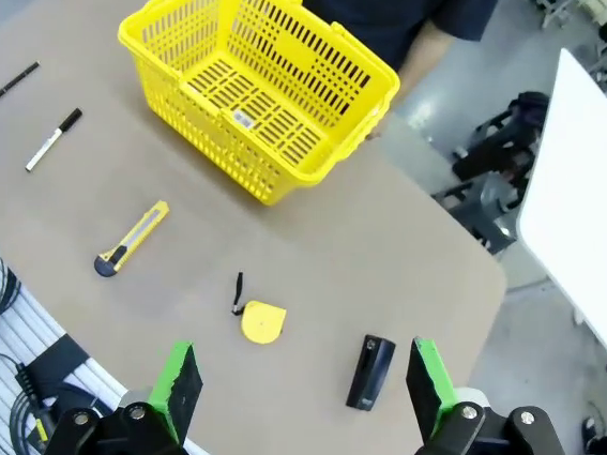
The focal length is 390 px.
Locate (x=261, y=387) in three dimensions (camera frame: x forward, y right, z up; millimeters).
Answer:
(532, -60, -232)

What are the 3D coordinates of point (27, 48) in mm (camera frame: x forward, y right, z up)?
(571, -545, 354)

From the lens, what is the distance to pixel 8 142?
0.514 meters

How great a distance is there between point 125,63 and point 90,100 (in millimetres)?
101

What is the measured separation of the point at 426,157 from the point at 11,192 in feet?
6.292

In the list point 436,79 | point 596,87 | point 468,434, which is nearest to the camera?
point 468,434

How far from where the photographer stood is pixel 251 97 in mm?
672

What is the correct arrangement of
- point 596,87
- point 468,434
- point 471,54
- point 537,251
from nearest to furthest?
point 468,434, point 537,251, point 596,87, point 471,54

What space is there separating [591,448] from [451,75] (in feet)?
8.735

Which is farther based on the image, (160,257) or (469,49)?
(469,49)

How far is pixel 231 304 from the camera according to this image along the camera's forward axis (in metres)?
0.557

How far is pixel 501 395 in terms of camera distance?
1664 millimetres

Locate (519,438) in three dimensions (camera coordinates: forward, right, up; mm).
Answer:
(80, 57, -55)

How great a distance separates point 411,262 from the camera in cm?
67.3

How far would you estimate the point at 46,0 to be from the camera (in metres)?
0.616

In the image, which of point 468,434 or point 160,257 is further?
point 160,257

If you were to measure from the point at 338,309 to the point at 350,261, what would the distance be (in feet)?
0.274

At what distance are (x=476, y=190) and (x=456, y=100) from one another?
104.5cm

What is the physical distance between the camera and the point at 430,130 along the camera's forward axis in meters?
2.091

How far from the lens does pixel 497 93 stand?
8.065 feet

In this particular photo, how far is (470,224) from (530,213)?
686 millimetres

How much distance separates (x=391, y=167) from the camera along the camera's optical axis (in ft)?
2.374

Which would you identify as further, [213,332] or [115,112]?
[115,112]
